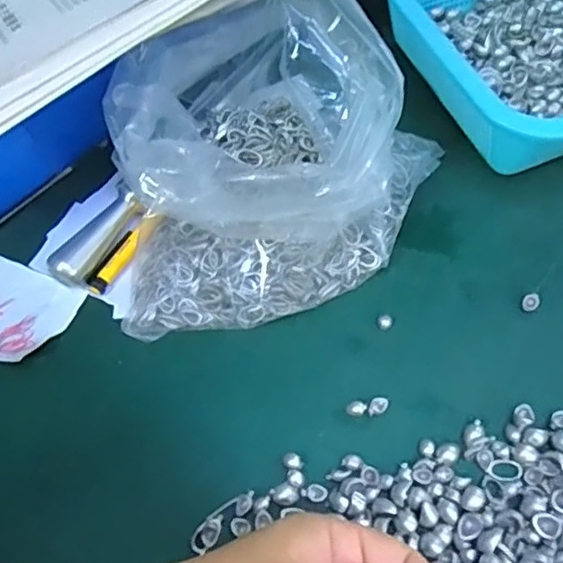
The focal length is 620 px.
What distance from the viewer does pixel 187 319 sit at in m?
0.33

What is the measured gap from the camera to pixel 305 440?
0.993 ft

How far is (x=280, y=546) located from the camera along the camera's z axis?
0.733 ft

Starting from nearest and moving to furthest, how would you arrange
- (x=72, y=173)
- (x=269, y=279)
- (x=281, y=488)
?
(x=281, y=488) → (x=269, y=279) → (x=72, y=173)

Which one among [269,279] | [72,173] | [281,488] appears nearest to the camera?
[281,488]

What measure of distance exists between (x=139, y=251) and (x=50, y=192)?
7.8cm

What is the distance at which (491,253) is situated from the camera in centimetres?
34.8

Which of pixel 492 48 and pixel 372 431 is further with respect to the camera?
pixel 492 48

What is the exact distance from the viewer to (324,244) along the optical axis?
327 mm

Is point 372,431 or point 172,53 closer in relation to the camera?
point 372,431

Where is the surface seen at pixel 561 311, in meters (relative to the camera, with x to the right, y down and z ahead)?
(0.151, 0.016, 0.329)

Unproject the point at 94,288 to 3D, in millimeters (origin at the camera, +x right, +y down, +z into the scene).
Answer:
(-102, 4, 344)

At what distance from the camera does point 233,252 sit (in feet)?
1.08

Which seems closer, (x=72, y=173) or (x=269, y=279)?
(x=269, y=279)

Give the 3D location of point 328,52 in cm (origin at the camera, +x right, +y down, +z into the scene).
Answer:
(2.4, -11.7, 31.6)

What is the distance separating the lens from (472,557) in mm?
269

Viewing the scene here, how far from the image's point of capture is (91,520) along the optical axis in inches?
11.60

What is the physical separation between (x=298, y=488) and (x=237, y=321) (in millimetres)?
91

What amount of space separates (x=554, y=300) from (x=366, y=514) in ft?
0.51

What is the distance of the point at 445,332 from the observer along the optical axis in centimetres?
32.7

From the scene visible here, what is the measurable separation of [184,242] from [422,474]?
171 mm

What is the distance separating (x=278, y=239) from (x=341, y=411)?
94 millimetres

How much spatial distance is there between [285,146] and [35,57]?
12.8 cm
